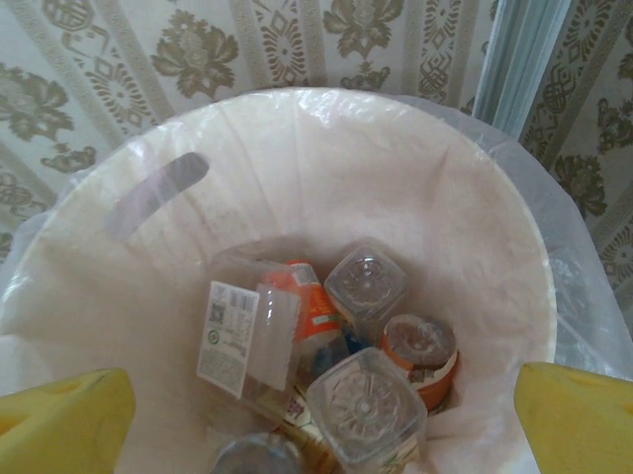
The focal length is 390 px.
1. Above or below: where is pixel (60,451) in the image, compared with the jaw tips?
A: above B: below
B: below
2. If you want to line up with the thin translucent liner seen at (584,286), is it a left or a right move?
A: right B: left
A: right
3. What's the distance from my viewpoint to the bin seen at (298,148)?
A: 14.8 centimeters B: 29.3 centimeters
B: 29.3 centimeters
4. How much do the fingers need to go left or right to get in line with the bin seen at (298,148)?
left by 1.5 centimeters
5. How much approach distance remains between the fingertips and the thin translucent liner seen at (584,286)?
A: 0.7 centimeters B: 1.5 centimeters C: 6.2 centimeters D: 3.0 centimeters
C: 6.2 centimeters
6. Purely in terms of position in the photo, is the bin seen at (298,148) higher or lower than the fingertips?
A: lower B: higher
B: higher
